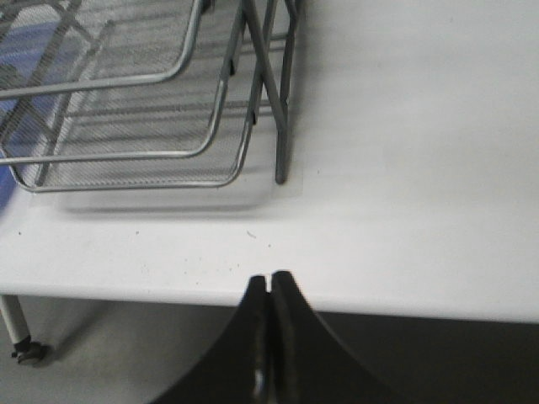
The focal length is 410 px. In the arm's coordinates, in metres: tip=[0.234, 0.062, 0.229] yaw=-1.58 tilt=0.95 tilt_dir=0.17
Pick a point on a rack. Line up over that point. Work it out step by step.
Rack: at (107, 114)
Where the gripper would land: (355, 398)
Gap right in the image ≈ -0.249 m
Gap up in the image ≈ 0.312 m
Image right, in the arm's axes = (cos(yaw), sin(yaw)) = (cos(-1.58), sin(-1.58)) = (-0.009, -1.000)
Image up, in the arm's axes = (-sin(yaw), cos(yaw)) = (1.000, -0.009)
Move = gap right × image right + gap up × image up = -0.249 × (-0.009, -1.000) + 0.312 × (1.000, -0.009) = (0.314, 0.246) m
Target = tip + move = (0.234, 0.062) + (0.314, 0.246) = (0.548, 0.308) m
Distance to move = √(0.314² + 0.246²) = 0.399 m
Lined up before moving (within 0.02 m)? 0.399 ≥ 0.02, so no
